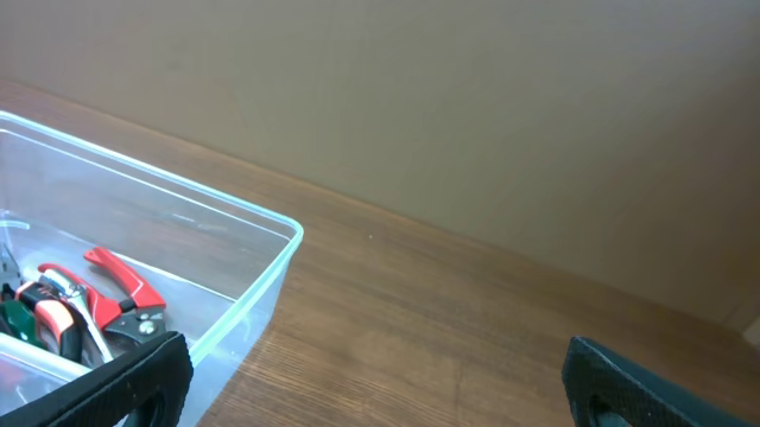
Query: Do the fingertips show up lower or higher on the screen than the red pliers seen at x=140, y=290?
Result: lower
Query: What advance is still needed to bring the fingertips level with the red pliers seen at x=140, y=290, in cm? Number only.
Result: 18.7
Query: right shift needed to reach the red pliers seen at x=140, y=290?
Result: no
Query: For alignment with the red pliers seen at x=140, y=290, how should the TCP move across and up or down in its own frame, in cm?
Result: 19.5 left and 11.8 down
